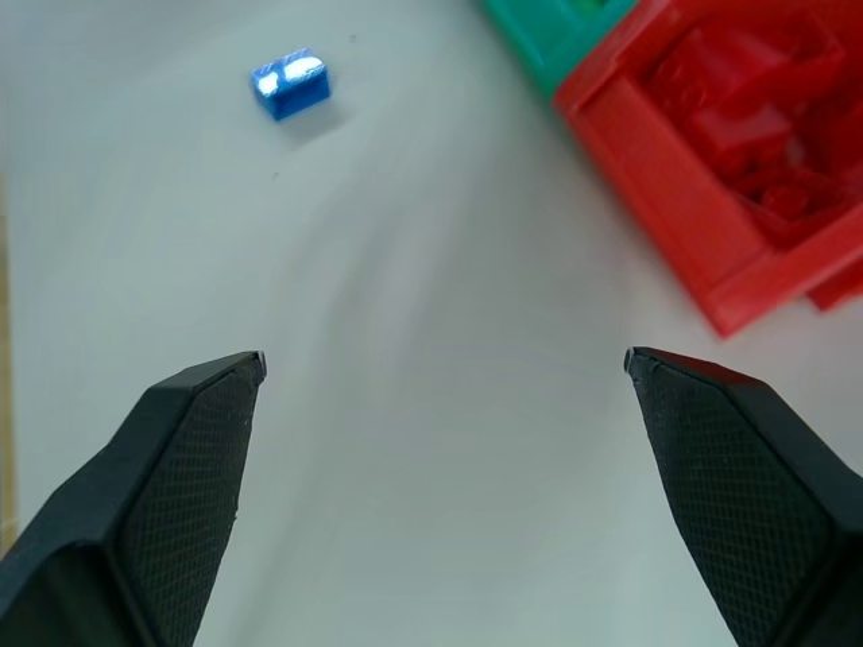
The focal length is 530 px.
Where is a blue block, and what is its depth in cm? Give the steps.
Pixel: (291, 84)
Endpoints: (258, 99), (326, 68)
Span in the image = √((326 − 258)² + (99 − 68)²) = 75 px
Physical span ≈ 3.4 cm
Depth = focal length × physical span / span in the image = 530 × 3.4 / 75 = 24.0 cm
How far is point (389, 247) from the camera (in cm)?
22.0
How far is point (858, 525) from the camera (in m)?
0.05
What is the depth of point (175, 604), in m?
0.07
